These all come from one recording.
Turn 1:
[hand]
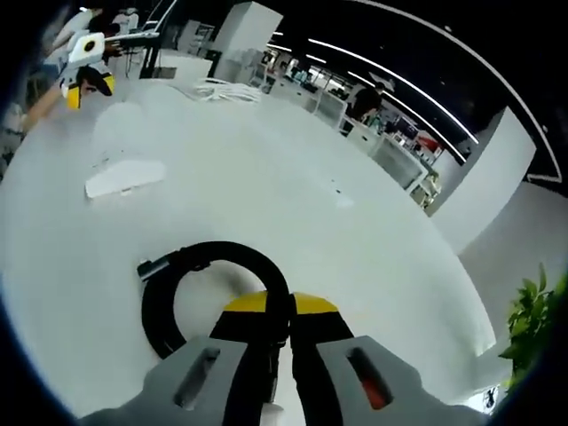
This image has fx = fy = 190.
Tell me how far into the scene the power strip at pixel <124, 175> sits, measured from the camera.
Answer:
The power strip at pixel <124, 175> sits about 5.7 inches away.
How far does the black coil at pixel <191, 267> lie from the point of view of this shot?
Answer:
The black coil at pixel <191, 267> sits about 4.6 inches away.
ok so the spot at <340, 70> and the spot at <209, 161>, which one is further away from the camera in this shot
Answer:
My answer is the spot at <340, 70>.
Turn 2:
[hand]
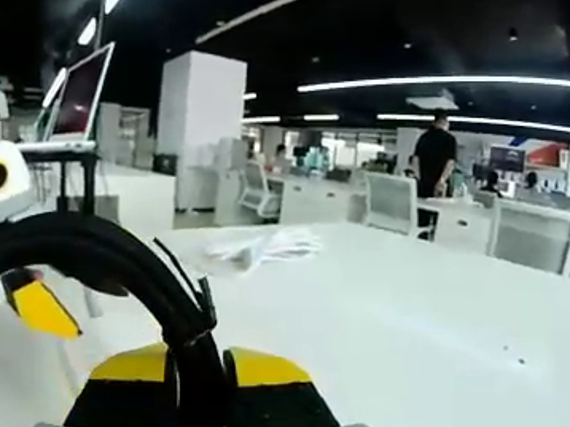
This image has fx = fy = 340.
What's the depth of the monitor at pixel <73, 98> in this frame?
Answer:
Roughly 29.0 inches from the viewpoint.
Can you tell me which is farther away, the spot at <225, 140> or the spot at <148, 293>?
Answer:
That would be the spot at <225, 140>.
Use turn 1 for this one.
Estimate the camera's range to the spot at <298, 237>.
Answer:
I'd estimate 8.7 inches.
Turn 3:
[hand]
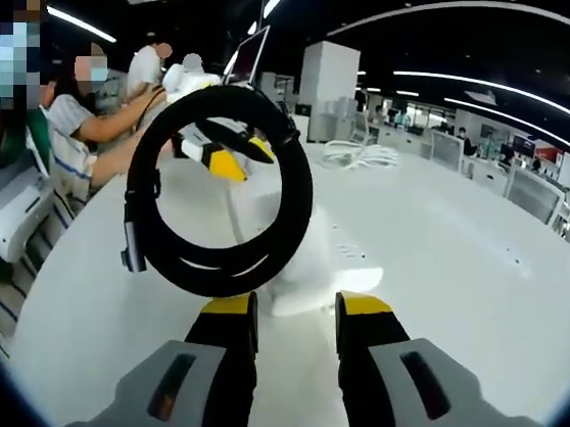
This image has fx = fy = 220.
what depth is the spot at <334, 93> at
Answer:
160.1 inches or so.
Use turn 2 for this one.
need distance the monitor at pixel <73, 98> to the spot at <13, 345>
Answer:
They're about 30.0 inches apart.
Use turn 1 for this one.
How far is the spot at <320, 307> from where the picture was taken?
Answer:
About 3.4 inches from the camera.
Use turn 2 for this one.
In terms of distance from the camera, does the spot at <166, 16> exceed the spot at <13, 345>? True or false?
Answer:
True
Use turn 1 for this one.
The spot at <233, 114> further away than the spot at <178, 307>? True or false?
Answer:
True
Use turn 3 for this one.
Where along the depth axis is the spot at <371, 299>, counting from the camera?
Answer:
The spot at <371, 299> sits about 3.8 inches away.
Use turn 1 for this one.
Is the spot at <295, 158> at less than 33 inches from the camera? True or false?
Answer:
True
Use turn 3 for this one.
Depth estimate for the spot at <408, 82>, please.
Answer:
Maybe 149.7 inches.
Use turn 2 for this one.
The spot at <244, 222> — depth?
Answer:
It's about 149.6 inches away.
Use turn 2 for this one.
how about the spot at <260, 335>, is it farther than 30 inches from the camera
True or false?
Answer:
False
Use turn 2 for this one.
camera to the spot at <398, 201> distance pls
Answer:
Approximately 89.0 inches.
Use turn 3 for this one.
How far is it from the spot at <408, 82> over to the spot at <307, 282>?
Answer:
The distance is about 220.7 inches.
